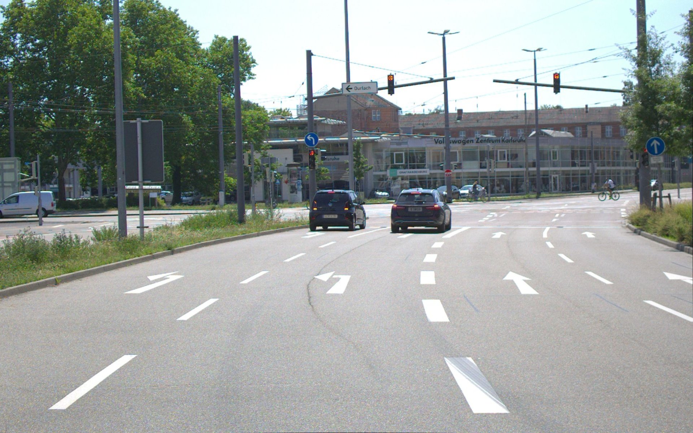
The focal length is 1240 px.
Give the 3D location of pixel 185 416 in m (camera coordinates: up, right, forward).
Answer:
(-1.39, -1.08, 8.46)

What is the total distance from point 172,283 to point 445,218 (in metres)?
22.0

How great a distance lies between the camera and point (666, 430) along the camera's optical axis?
8.05 meters

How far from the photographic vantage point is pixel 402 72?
51384 millimetres

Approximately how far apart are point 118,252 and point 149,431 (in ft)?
64.7

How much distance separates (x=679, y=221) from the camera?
34.8 meters

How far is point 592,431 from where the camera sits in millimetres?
8001

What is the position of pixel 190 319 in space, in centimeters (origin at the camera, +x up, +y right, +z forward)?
(-127, -183, 1475)

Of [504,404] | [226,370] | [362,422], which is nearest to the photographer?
[362,422]

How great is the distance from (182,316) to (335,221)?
2863 centimetres

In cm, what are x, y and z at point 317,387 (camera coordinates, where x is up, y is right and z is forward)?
(-137, -21, 970)

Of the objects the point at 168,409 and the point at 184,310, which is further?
the point at 184,310

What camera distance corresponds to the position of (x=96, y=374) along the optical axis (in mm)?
10464

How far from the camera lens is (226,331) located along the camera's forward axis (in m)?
13.6

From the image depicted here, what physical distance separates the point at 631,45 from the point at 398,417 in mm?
36509

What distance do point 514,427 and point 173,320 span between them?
7.37 m

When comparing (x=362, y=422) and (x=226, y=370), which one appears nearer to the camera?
(x=362, y=422)

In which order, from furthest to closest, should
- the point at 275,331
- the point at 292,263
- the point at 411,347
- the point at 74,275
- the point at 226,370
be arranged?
the point at 292,263, the point at 74,275, the point at 275,331, the point at 411,347, the point at 226,370

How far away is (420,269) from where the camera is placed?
24047 mm

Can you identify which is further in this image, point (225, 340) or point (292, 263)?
point (292, 263)

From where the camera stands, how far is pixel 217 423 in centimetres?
824

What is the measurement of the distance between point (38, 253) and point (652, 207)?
1174 inches

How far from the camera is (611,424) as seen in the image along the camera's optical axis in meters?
8.19
